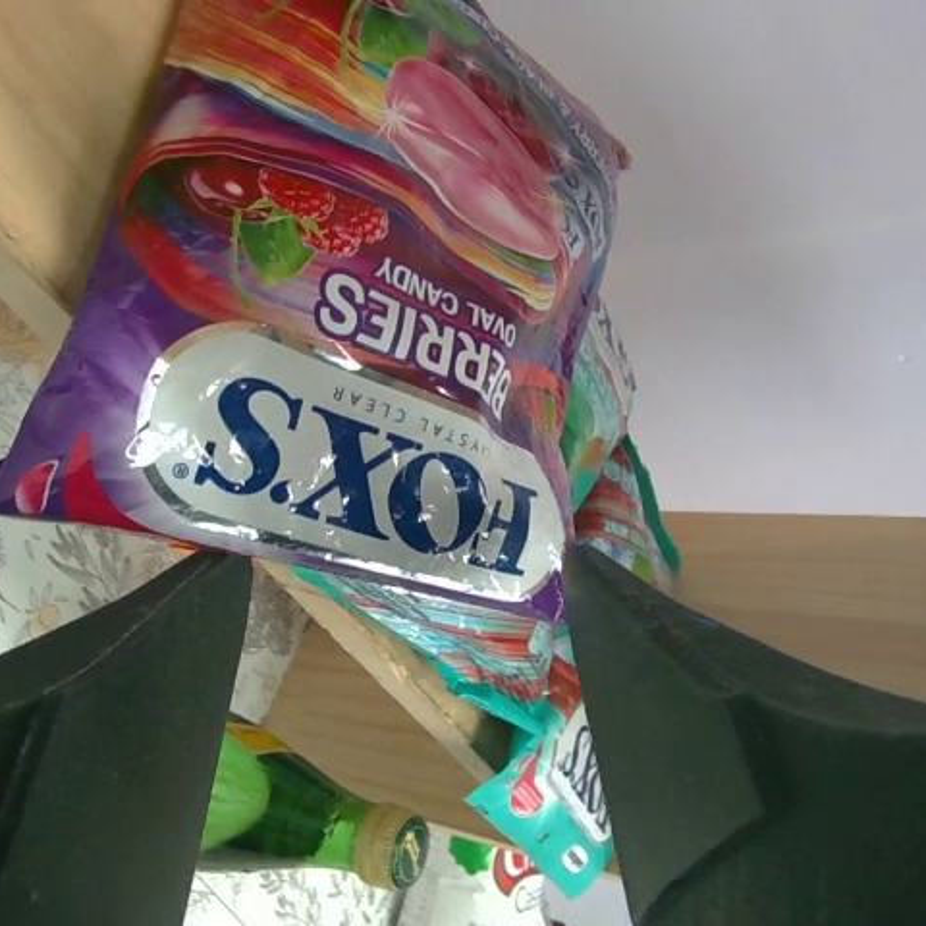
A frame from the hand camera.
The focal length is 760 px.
[request] If the gripper and the green bottle at (278,815) were listed in the camera's left-to-right order, would the green bottle at (278,815) come last?
a: no b: yes
[reply] a
[request] Where would the green bottle at (278,815) land, bottom or top, once the image is given a quarter-turn counterclockwise?
a: top b: bottom
[reply] b
